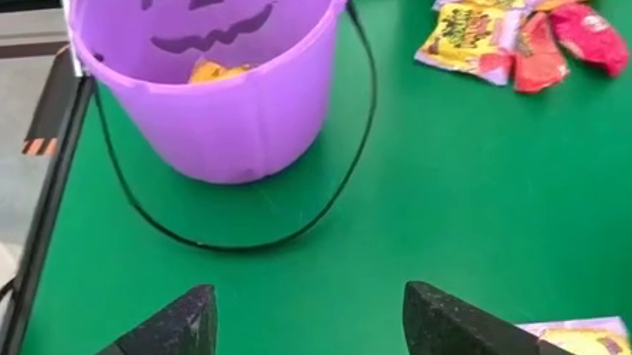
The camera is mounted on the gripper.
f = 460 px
<question>With the gripper camera fixed, should the yellow candy packet located at [210, 67] be shifted right or left to centre it horizontally?</question>
<answer>Right</answer>
<question>Hey, the place where the red packet located at [591, 38] is: how would the yellow candy packet located at [210, 67] have to move to get there, in the camera's left/right, up/down and forward/back? I need it in centimetres. A rough figure will do.</question>
<answer>Right 32 cm, up 1 cm, back 3 cm</answer>
